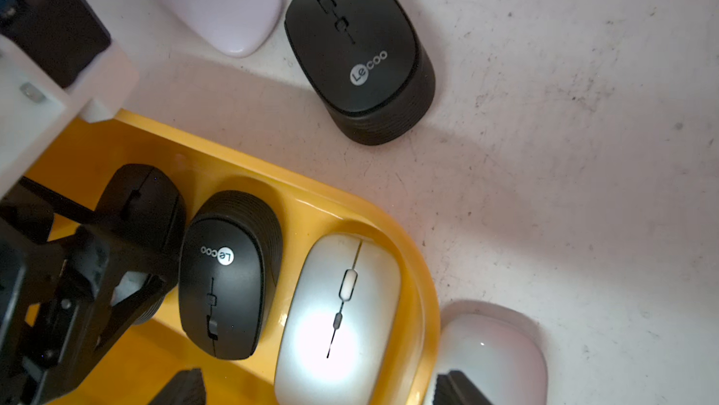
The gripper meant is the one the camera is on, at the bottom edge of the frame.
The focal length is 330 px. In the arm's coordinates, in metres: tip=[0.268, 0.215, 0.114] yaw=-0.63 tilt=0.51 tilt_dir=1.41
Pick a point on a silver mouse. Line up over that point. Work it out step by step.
Silver mouse: pixel (343, 309)
Going straight down, the gripper lands at: (367, 305)
Gap right in the image ≈ -0.013 m
Gap up in the image ≈ -0.002 m
Image right, in the arm's axes = (cos(yaw), sin(yaw)) = (cos(-0.63), sin(-0.63)) = (0.808, -0.589)
Image up, in the arm's axes = (-sin(yaw), cos(yaw)) = (0.589, 0.808)
Move = gap right · image right + gap up · image up = -0.013 · (0.808, -0.589) + (-0.002) · (0.589, 0.808) = (-0.012, 0.006) m
Target = tip + move = (0.268, 0.215) + (-0.012, 0.006) = (0.256, 0.221) m
Length of the move = √((-0.012)² + 0.006²) = 0.013 m
Lined up before moving (within 0.02 m)? 0.013 < 0.02, so yes
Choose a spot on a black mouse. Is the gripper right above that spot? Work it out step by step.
Black mouse: pixel (359, 52)
Going straight down, the gripper lands at: (367, 305)
Gap right in the image ≈ -0.005 m
Gap up in the image ≈ 0.122 m
Image right, in the arm's axes = (cos(yaw), sin(yaw)) = (cos(-0.63), sin(-0.63)) = (0.808, -0.589)
Image up, in the arm's axes = (-sin(yaw), cos(yaw)) = (0.589, 0.808)
Move = gap right · image right + gap up · image up = -0.005 · (0.808, -0.589) + 0.122 · (0.589, 0.808) = (0.068, 0.102) m
Target = tip + move = (0.268, 0.215) + (0.068, 0.102) = (0.336, 0.317) m
Length of the move = √(0.068² + 0.102²) = 0.123 m
Lined up (within 0.02 m)? 0.123 ≥ 0.02, so no
